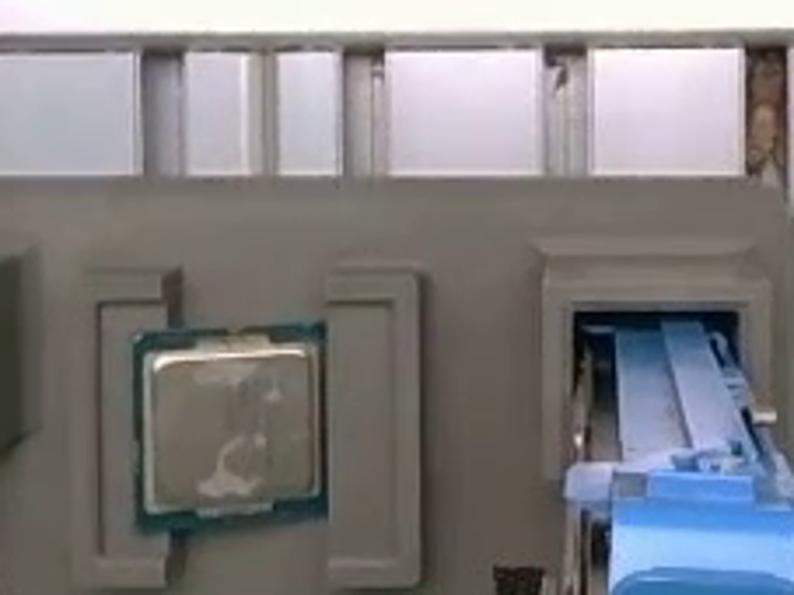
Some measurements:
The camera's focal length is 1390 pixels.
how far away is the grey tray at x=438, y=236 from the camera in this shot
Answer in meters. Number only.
0.267
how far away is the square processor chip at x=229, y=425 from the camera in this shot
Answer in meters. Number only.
0.255
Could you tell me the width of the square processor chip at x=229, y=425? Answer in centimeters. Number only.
3.4
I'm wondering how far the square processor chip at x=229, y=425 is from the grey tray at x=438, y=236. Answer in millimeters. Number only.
52
